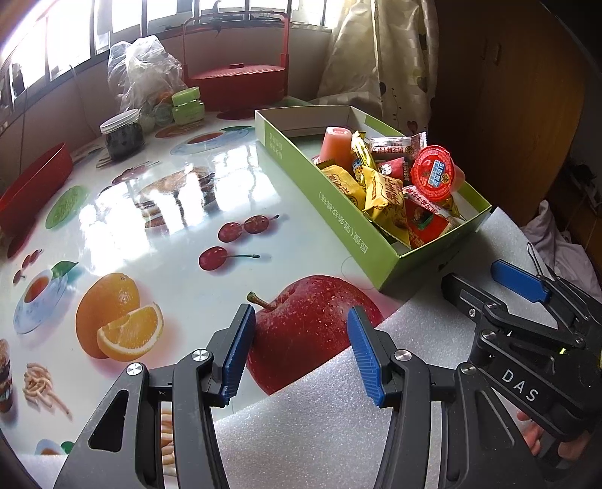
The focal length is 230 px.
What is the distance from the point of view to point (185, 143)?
265 mm

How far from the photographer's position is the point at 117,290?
12.4 cm

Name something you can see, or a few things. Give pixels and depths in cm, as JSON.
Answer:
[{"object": "white foam sheet", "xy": [320, 433], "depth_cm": 8.1}, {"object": "shiny table cover", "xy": [312, 327], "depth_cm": 12.4}, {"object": "tall handle", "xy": [285, 61], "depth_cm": 38.8}]

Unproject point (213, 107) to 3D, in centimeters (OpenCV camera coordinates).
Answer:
(-16.5, -28.0, 35.9)

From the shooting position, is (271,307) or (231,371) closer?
(231,371)

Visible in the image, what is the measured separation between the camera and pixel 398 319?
0.404 ft

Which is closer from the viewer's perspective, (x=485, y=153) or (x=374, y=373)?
(x=374, y=373)

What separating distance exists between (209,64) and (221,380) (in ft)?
2.144

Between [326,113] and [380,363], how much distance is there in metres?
0.313

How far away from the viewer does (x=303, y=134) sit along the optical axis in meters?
0.274

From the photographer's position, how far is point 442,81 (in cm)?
49.4

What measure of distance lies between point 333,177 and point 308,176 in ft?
0.065

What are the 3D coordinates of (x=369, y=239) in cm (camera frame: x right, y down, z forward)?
(4.1, -0.8, 13.2)

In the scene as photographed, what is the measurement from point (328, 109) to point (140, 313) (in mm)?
319

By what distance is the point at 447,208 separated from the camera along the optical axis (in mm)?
169

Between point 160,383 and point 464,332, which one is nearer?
point 160,383

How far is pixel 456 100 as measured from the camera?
1.768 feet

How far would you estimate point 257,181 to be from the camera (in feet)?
0.675
